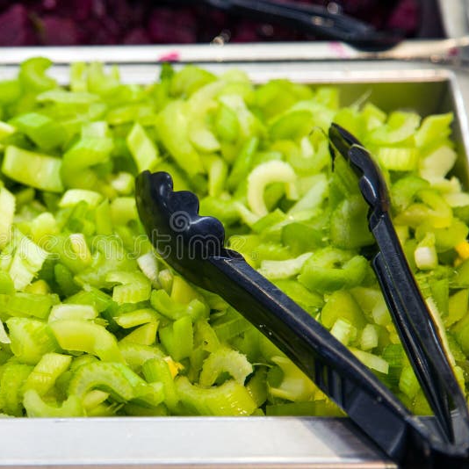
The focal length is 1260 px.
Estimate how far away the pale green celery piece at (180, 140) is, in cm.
45.7
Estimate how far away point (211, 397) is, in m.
0.388
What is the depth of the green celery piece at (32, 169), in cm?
45.6
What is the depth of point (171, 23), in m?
0.573
